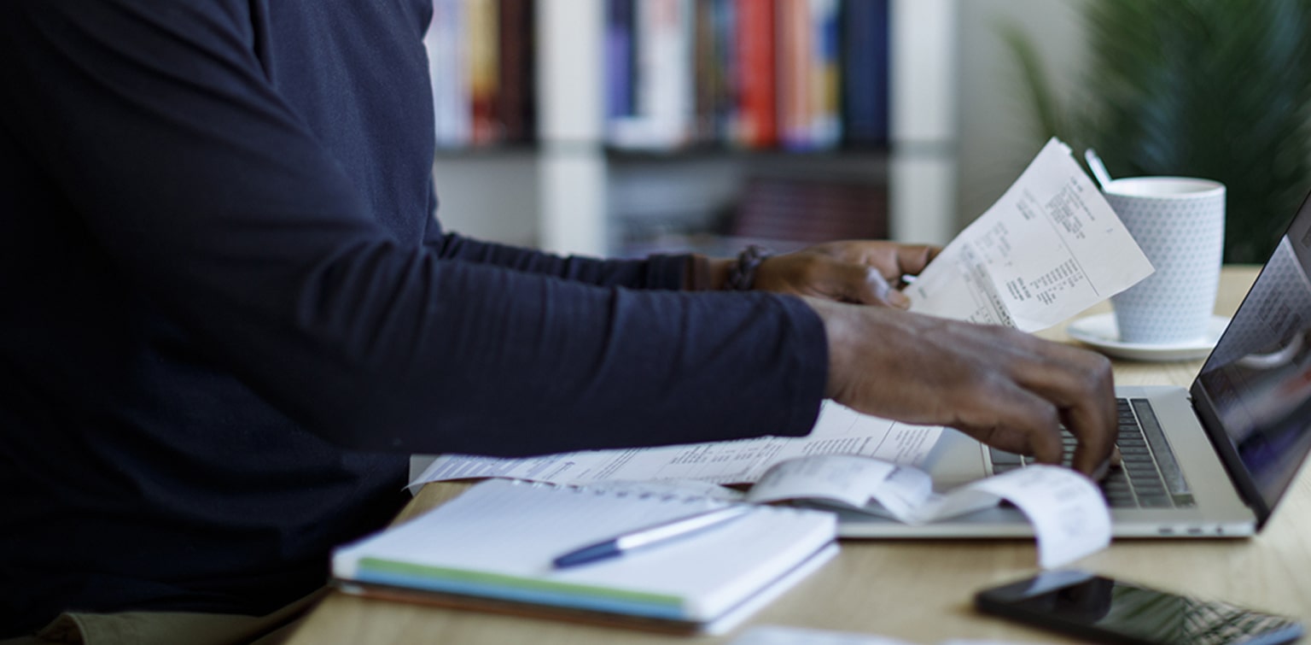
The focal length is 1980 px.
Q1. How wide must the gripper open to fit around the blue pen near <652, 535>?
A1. Something like 0.009m.

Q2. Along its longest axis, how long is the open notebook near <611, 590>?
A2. Estimated 0.253m.

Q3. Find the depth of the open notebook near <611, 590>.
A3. 0.963m.

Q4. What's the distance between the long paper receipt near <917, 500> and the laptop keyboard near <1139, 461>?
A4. Approximately 0.157m.

